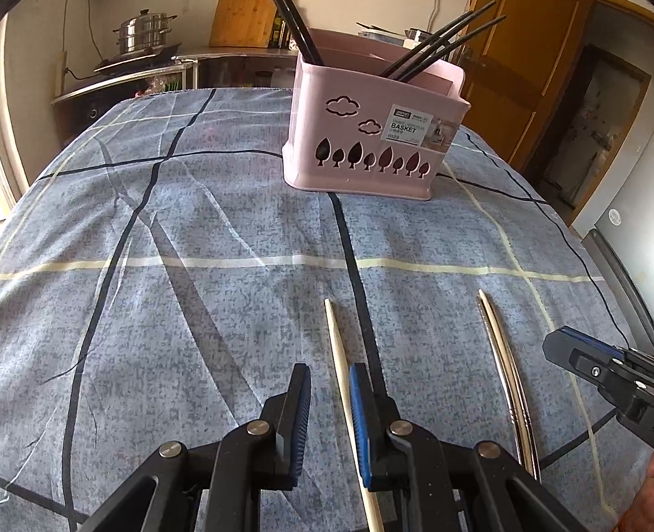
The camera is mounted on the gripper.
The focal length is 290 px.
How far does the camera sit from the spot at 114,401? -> Around 10.1 centimetres.
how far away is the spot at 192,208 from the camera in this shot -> About 20.1 centimetres.
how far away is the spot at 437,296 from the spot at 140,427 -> The distance is about 19.4 centimetres.
